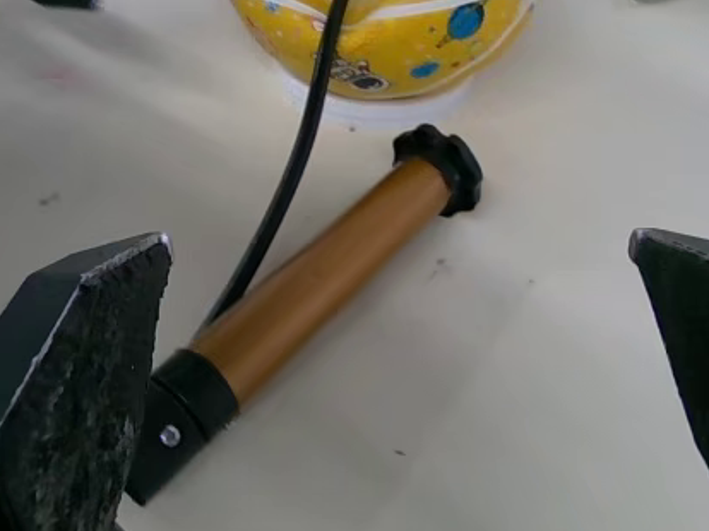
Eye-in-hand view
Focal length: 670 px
Can you tell how far the spot at x=182, y=89 is from the camera? Reply in plain English.
Answer: Seen from the camera, the spot at x=182, y=89 lies at a depth of 0.373 metres.
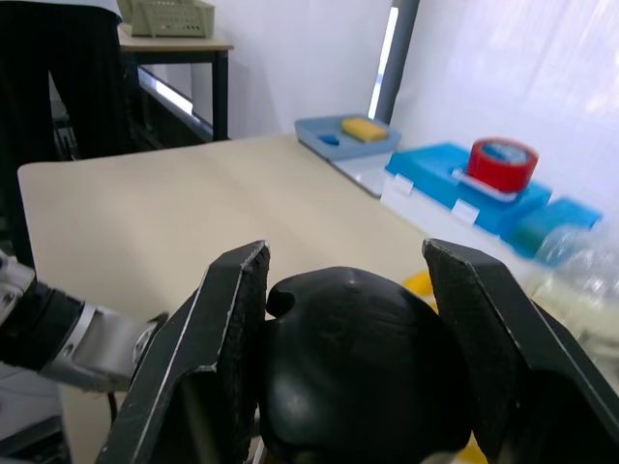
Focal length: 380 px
Can you tell how far the black handle at x=352, y=382 is from the camera? Reply in plain English.
Answer: Seen from the camera, the black handle at x=352, y=382 lies at a depth of 0.064 metres.
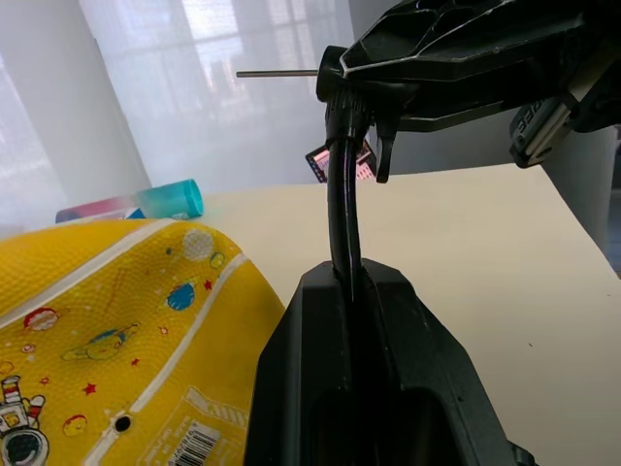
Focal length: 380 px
Can you tell how far the spot at x=501, y=39 is from the camera? Reply in plain English.
Answer: Seen from the camera, the spot at x=501, y=39 lies at a depth of 0.087 metres.
